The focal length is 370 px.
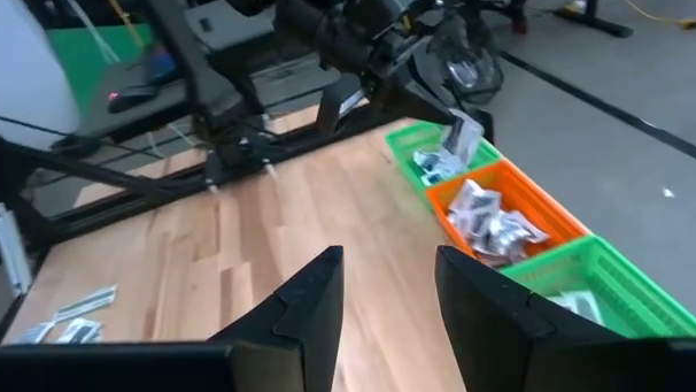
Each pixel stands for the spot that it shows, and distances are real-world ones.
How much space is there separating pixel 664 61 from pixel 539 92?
2.426ft

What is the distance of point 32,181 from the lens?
626 mm

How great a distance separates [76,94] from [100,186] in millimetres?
2970

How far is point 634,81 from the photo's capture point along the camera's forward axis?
6.741 feet

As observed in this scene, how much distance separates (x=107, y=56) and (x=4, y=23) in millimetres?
760

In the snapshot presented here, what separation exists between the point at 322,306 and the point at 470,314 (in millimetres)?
33

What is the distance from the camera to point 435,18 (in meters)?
0.379

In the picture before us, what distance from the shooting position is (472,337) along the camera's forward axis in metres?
0.079

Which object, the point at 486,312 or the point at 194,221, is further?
the point at 194,221

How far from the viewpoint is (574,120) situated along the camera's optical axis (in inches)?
75.82

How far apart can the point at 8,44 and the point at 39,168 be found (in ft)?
10.215

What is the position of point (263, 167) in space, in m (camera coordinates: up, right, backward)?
(0.053, -0.155, -0.691)

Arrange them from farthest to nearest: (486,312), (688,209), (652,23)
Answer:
1. (652,23)
2. (688,209)
3. (486,312)

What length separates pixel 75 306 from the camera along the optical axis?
21.39 inches

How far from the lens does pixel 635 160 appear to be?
160.9cm

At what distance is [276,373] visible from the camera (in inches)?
1.84

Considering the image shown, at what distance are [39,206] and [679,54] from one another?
304.7cm

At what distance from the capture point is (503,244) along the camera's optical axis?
39.1 cm

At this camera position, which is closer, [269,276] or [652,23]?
[269,276]

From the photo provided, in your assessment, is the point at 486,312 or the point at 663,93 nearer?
the point at 486,312

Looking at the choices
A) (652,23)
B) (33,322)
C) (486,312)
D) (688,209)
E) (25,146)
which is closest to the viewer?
(486,312)

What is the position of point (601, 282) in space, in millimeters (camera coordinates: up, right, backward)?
(-84, 246, -351)

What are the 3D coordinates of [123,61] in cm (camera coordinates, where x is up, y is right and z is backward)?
(45.2, -75.3, -126.0)
